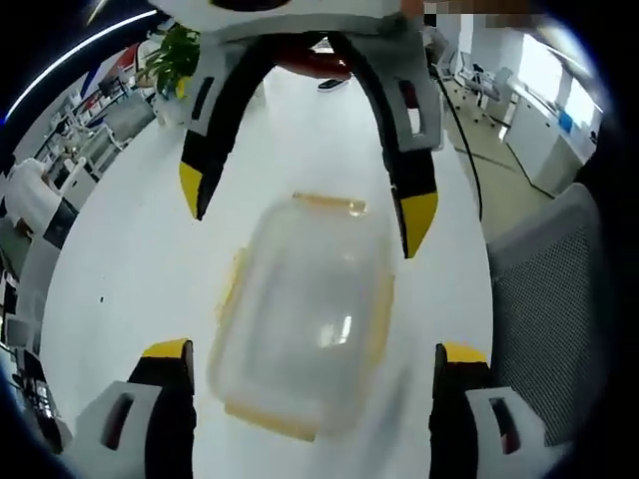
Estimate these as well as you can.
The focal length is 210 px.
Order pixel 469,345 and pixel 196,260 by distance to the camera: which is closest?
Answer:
Pixel 469,345, I think.
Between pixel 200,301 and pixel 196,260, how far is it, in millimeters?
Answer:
Around 57 millimetres.
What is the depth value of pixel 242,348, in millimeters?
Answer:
Maybe 188 millimetres.
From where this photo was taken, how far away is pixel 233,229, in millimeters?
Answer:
It's 262 millimetres away.
